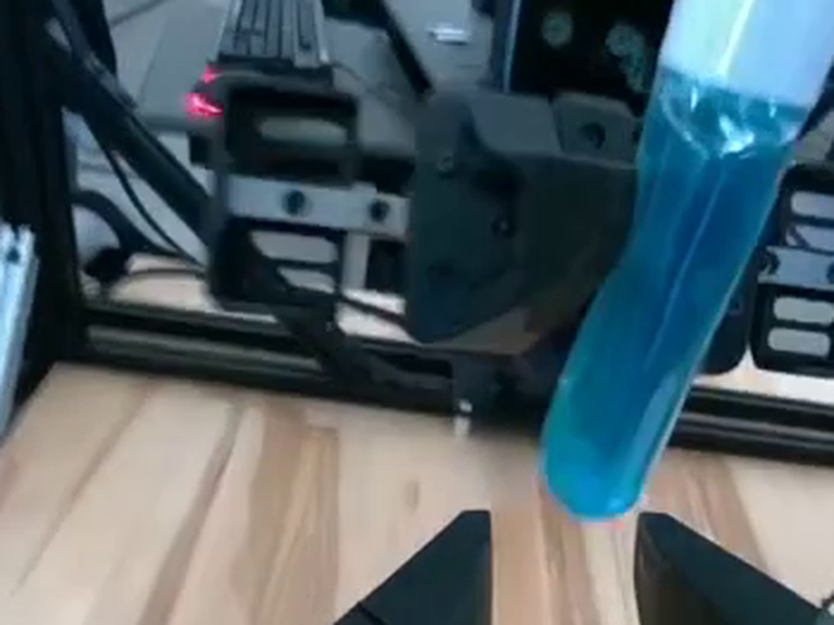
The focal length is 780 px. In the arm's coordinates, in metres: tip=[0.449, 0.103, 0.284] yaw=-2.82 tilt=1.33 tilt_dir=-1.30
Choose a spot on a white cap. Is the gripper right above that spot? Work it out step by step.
White cap: pixel (758, 27)
Going straight down, the gripper lands: below the picture
Offset right in the picture ≈ 0.012 m
Offset up in the picture ≈ 0.031 m
Picture right, in the arm's axes = (cos(yaw), sin(yaw)) = (cos(-2.82), sin(-2.82)) = (-0.949, -0.316)
Picture up, in the arm's axes = (-sin(yaw), cos(yaw)) = (0.316, -0.949)
Move = offset right × picture right + offset up × picture up = 0.012 × (-0.949, -0.316) + 0.031 × (0.316, -0.949) = (-0.002, -0.033) m
Target = tip + move = (0.449, 0.103) + (-0.002, -0.033) = (0.447, 0.070) m
Length of the move = √((-0.002)² + (-0.033)²) = 0.033 m
Lined up (within 0.02 m)? 0.033 ≥ 0.02, so no
